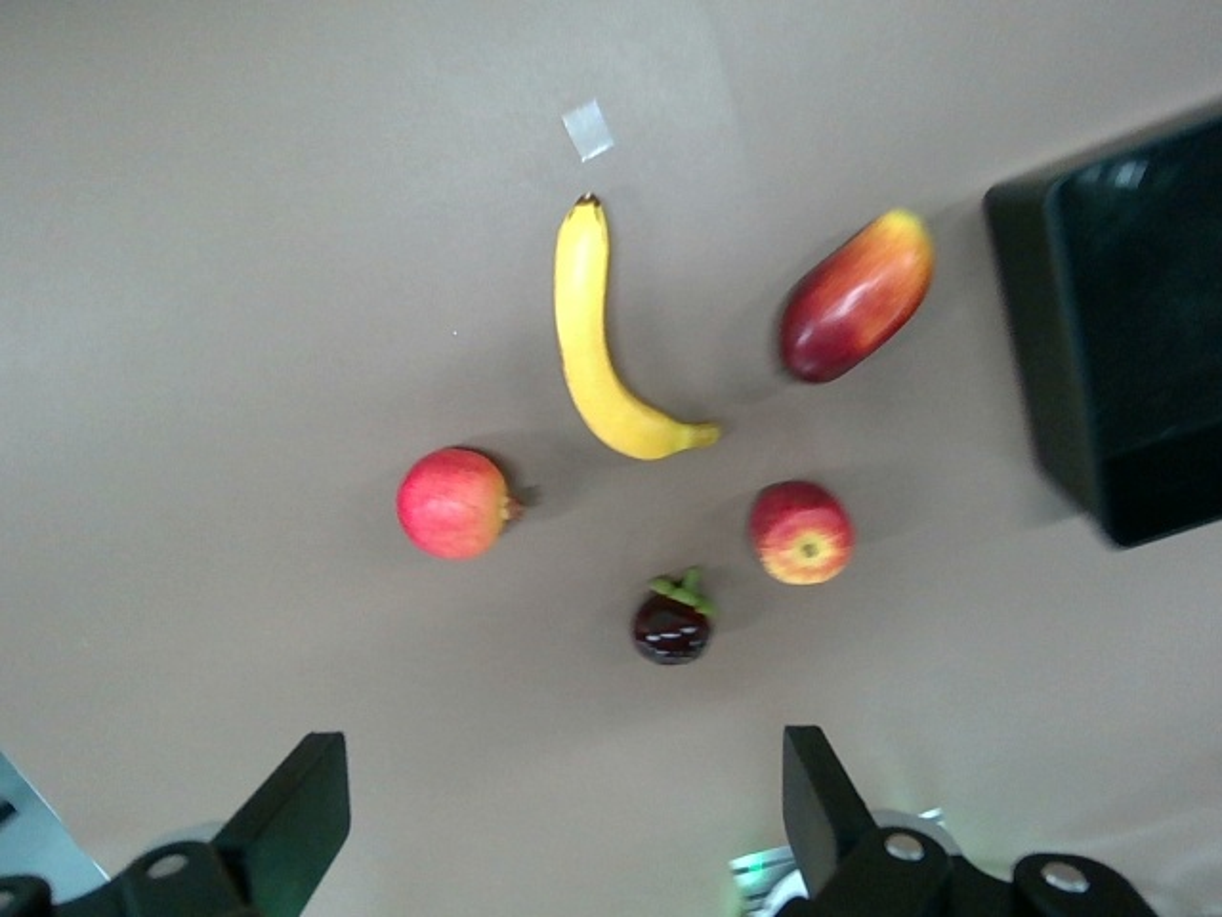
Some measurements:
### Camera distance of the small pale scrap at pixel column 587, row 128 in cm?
about 47 centimetres

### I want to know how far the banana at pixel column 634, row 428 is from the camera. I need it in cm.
about 52 centimetres

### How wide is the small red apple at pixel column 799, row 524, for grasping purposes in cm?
about 7 centimetres

